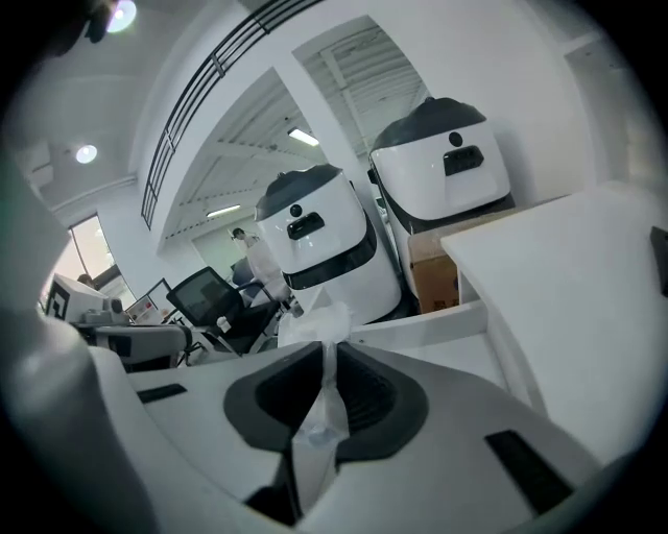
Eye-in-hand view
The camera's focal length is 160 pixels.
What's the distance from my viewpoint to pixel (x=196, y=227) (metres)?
4.359 metres
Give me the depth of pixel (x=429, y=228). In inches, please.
21.2 inches
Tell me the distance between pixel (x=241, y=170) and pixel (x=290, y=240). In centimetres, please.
374.4 centimetres
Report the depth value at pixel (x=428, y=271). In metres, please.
0.345 metres
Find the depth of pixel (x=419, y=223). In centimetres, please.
56.0 centimetres
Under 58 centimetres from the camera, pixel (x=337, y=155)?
No
